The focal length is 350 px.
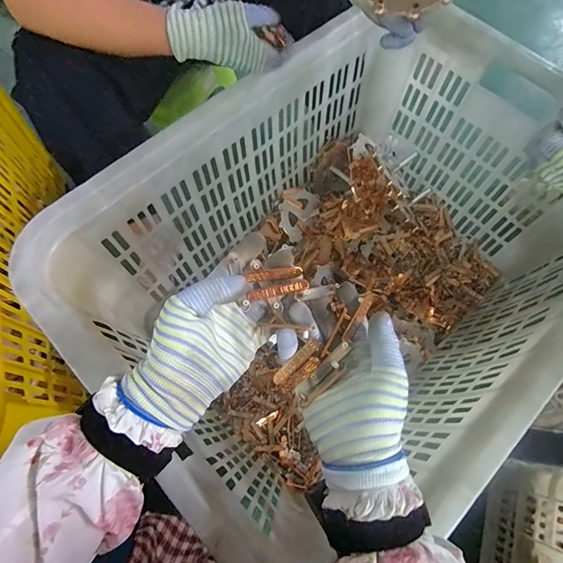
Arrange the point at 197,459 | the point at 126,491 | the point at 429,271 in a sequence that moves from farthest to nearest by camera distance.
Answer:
the point at 429,271 → the point at 197,459 → the point at 126,491

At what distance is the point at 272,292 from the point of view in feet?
1.07

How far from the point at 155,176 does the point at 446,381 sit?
591 millimetres

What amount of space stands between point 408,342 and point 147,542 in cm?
53.9

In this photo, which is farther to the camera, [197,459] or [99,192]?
[99,192]

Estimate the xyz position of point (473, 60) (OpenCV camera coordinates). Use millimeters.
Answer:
(339, -384, 627)

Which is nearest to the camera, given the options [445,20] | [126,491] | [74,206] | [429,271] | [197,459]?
[126,491]

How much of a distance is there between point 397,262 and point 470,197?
215 mm

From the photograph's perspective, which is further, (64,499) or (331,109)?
(331,109)

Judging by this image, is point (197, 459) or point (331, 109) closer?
point (197, 459)

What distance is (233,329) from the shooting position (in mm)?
320

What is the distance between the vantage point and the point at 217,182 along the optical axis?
641 mm

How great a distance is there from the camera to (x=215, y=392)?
29.7 centimetres

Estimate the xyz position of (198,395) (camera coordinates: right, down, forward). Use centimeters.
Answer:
(-6.8, 9.6, 28.6)

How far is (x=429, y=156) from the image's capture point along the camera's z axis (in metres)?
0.81

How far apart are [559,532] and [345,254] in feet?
2.01

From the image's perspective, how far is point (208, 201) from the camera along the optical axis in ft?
2.15

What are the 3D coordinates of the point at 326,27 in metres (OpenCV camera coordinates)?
(0.075, -0.409, 0.587)

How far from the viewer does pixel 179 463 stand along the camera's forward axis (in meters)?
0.36

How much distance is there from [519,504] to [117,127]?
3.395ft

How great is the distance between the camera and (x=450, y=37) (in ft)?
2.08

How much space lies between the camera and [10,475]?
0.24 m

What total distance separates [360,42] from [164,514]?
2.711 ft
